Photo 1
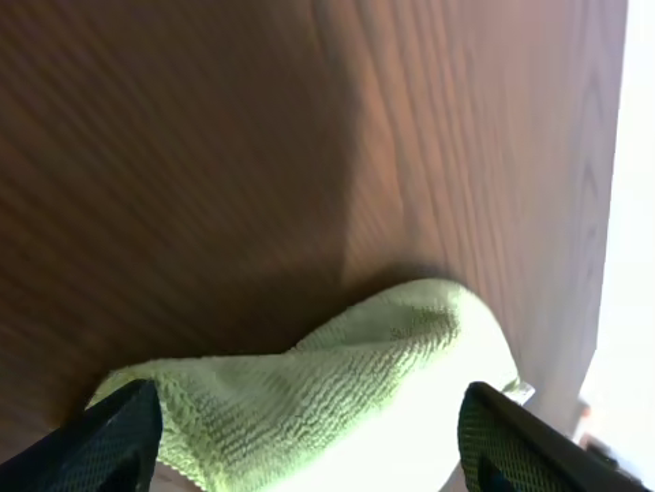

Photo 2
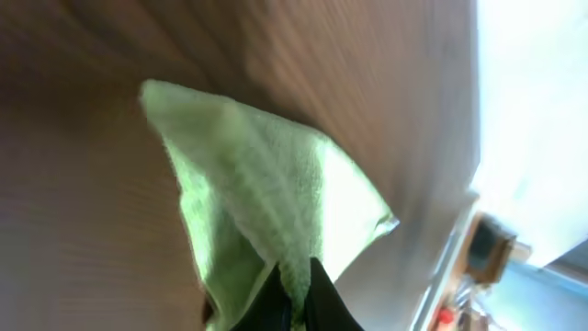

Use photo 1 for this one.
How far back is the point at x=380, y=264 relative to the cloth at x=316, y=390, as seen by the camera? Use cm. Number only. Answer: 5.3
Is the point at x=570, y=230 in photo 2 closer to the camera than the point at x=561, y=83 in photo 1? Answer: no
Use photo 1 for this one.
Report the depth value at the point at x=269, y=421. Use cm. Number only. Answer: 12.1
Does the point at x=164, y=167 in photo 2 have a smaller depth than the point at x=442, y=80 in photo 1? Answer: yes
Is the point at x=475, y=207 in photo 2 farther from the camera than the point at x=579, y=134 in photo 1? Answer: yes
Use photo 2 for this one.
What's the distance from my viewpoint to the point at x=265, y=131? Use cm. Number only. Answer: 18.8
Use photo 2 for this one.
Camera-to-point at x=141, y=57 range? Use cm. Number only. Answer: 12.4
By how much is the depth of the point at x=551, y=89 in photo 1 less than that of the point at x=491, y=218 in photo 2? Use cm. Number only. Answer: 110.7
